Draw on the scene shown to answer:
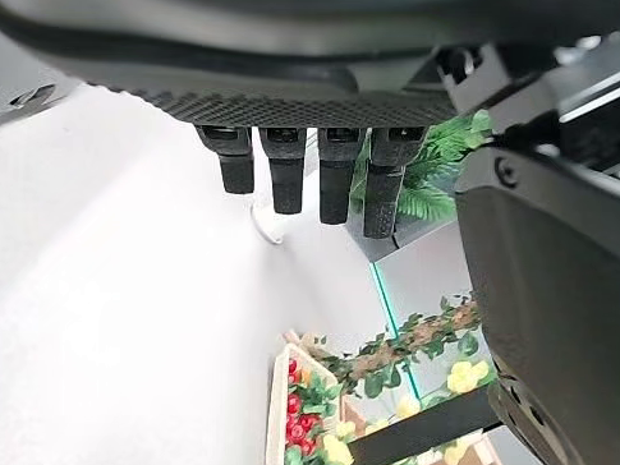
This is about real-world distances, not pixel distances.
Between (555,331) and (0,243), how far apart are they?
91.3cm

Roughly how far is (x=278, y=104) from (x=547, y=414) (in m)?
0.078

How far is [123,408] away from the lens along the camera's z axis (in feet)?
2.510

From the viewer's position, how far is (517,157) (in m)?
0.057

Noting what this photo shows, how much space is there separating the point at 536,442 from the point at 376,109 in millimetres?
81

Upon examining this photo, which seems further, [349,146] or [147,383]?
[147,383]

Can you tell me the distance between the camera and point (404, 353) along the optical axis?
1154 mm

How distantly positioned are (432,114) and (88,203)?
1097mm

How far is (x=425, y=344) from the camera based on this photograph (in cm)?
112.8

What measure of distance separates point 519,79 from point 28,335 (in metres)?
0.848

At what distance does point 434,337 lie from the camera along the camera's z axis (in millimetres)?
1123

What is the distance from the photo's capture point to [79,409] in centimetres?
68.8

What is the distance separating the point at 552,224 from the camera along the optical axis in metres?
0.056

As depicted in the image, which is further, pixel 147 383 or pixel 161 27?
pixel 147 383

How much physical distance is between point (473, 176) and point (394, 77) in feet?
0.076

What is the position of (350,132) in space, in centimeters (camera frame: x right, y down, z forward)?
(1.3, -3.2, 12.4)

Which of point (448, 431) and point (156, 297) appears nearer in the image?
point (448, 431)

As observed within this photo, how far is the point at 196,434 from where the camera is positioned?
0.891m

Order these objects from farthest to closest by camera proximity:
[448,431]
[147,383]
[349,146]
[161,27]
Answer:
1. [147,383]
2. [448,431]
3. [349,146]
4. [161,27]

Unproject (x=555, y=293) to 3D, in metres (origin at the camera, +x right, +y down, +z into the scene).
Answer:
(0.038, 0.010, 0.061)

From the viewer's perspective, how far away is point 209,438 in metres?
0.917

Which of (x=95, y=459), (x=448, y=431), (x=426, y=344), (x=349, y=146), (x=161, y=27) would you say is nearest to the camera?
(x=161, y=27)

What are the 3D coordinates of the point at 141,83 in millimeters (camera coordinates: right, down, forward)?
(-26, -23, 61)
